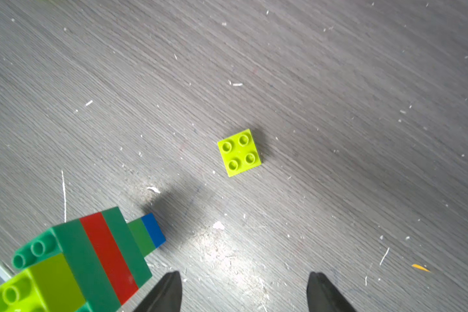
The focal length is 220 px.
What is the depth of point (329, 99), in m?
0.201
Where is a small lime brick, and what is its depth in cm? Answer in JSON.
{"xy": [240, 152], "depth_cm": 19.3}
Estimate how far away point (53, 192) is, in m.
0.244
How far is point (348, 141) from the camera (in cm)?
19.8
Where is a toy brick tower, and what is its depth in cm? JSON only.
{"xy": [83, 272], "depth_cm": 13.2}
